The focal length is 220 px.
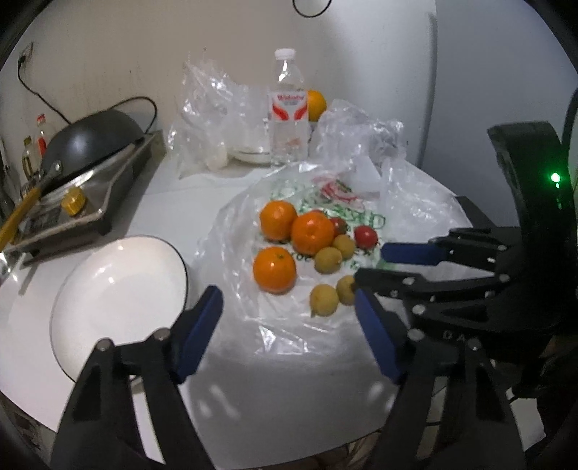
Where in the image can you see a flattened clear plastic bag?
(274,325)

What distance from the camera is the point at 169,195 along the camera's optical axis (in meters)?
0.35

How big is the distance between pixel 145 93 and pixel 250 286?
0.64m

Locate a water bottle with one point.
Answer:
[288, 109]

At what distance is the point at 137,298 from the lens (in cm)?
17.9

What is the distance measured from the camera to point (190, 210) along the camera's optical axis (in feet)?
1.03

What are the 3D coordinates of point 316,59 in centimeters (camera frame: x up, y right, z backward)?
(52.6, 9.1, -51.1)

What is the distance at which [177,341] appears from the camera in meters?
0.07

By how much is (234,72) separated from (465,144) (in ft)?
2.19

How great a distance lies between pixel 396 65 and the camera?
55.1 centimetres

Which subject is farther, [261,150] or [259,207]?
[261,150]

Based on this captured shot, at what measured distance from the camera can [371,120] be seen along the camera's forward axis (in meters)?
0.28

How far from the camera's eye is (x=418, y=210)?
0.25 m

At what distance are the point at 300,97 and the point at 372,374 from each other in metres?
0.35

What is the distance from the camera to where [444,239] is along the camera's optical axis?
5.54 inches

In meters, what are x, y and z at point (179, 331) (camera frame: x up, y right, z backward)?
(-0.038, -0.041, -0.072)

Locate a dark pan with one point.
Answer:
(90, 145)

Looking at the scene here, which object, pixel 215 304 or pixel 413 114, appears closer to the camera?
pixel 215 304

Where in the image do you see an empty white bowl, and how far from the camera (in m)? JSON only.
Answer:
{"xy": [119, 300], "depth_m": 0.174}

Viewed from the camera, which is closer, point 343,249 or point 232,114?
point 343,249

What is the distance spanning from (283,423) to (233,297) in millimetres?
108
